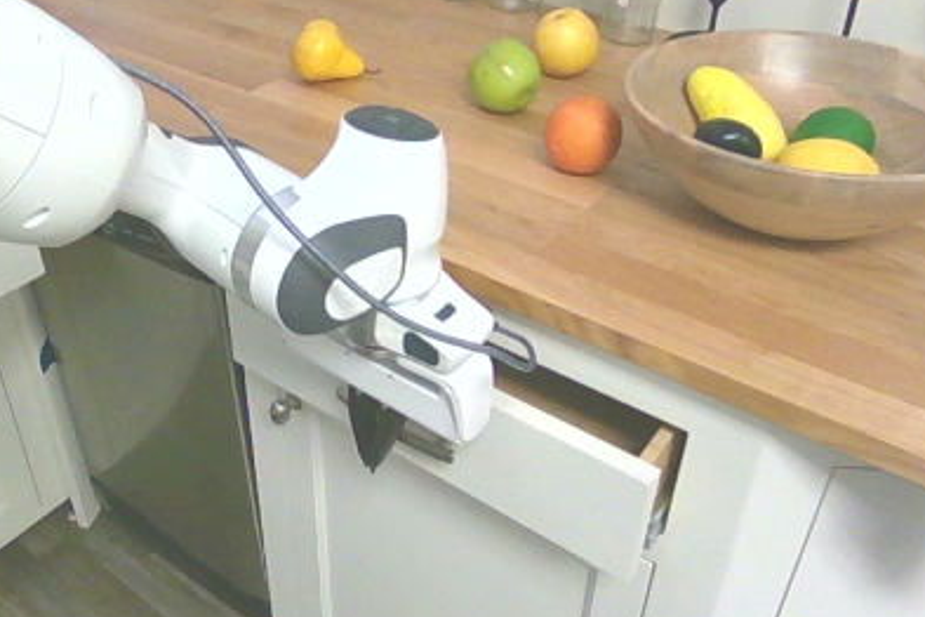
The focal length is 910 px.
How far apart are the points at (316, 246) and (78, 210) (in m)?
0.187
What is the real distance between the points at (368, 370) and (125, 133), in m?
0.389
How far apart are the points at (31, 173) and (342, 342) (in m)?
0.414
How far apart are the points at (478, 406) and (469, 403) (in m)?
0.014
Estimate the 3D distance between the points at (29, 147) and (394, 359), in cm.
41.1
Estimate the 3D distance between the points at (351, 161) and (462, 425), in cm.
23.2
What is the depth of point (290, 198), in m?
0.591
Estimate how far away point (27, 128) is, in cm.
37.0
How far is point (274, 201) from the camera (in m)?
0.593
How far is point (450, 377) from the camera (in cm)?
67.3
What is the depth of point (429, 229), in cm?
64.6
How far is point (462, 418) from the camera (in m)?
0.690
